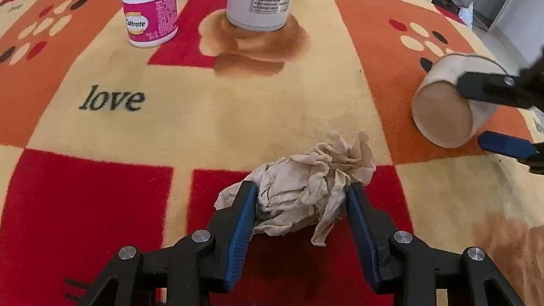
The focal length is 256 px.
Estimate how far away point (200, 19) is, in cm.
22.2
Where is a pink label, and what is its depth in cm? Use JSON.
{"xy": [152, 19], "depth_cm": 16.7}
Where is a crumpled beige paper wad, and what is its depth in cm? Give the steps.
Location: (304, 189)
Edges: (296, 154), (332, 227)
Apparent size = √((332 − 296)² + (227 − 154)²) = 81 px
Actual size ≈ 3.7 cm
Depth = focal length × actual size ÷ apparent size = 256 × 3.7 ÷ 81 = 11.7 cm
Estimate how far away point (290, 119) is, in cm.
16.6
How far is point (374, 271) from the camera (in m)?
0.066
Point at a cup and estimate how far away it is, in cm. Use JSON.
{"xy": [441, 115], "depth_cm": 16.3}
